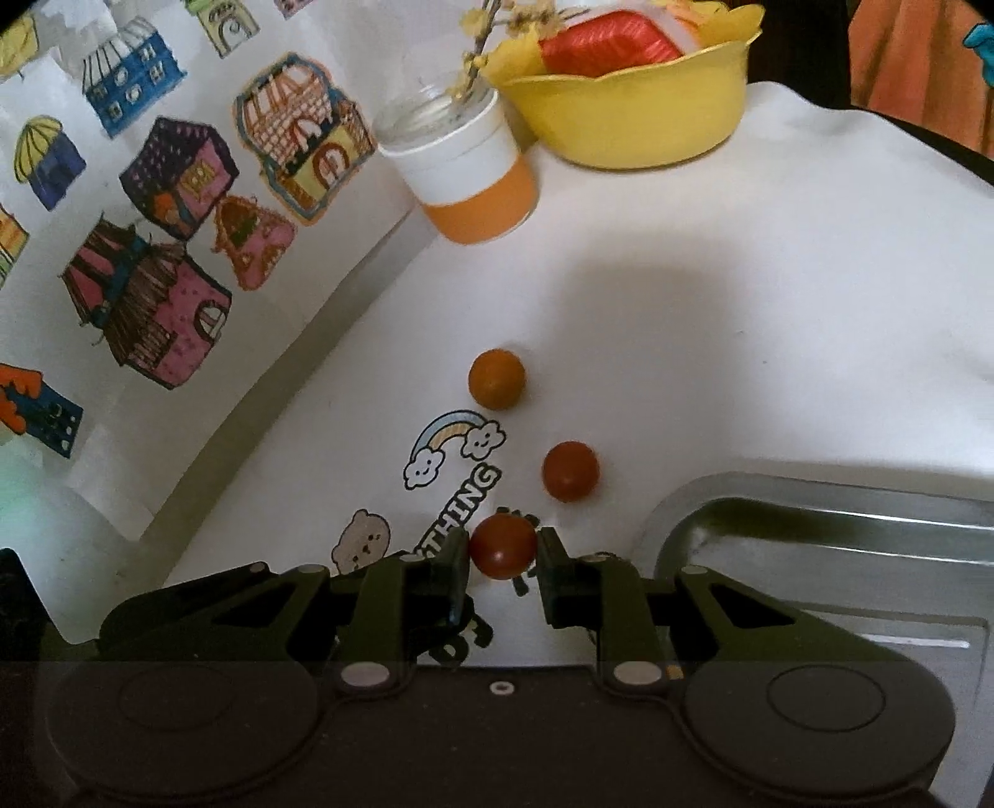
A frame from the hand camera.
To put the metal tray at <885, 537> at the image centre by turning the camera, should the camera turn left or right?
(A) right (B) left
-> (A) right
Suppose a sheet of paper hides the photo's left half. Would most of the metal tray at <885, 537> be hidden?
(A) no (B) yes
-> (A) no
